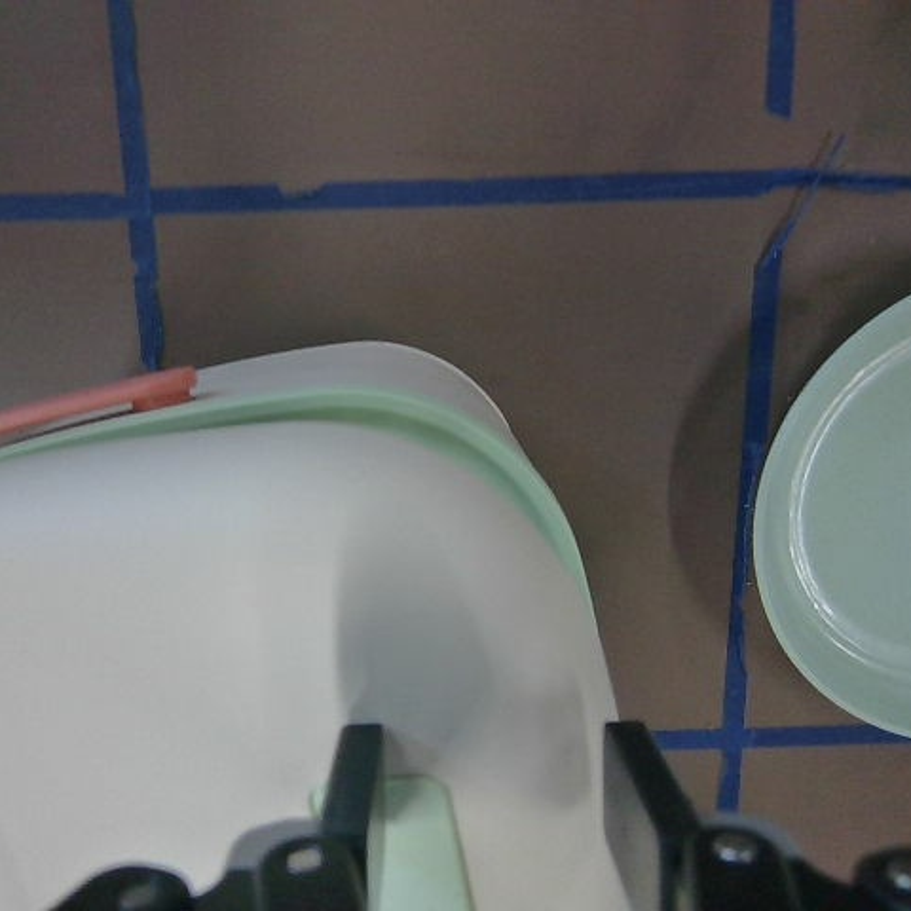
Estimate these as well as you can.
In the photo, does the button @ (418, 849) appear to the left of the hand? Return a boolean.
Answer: true
